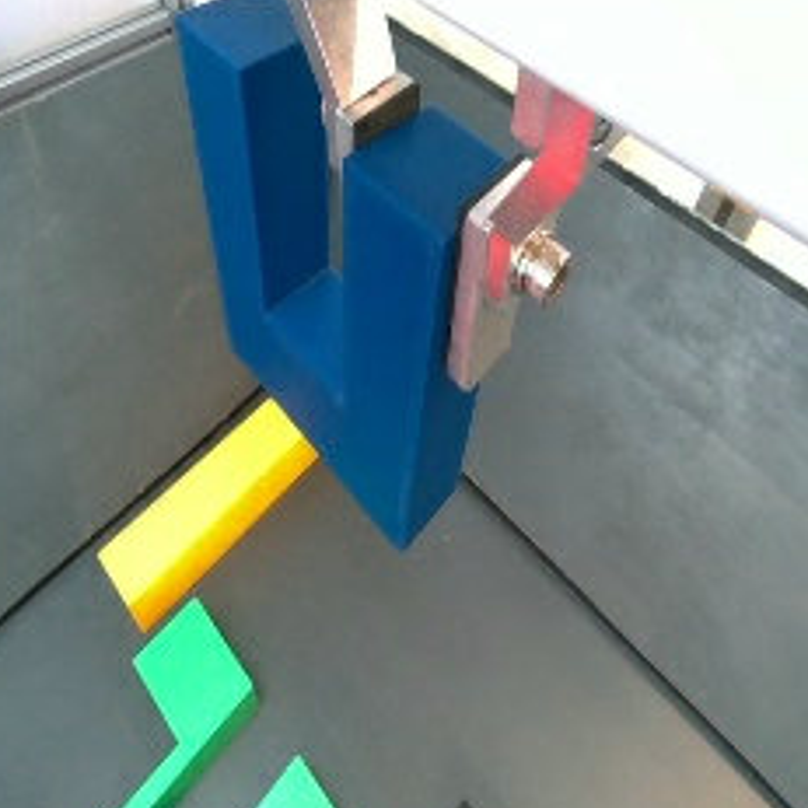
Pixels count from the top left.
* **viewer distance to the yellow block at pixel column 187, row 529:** 36.4 cm.
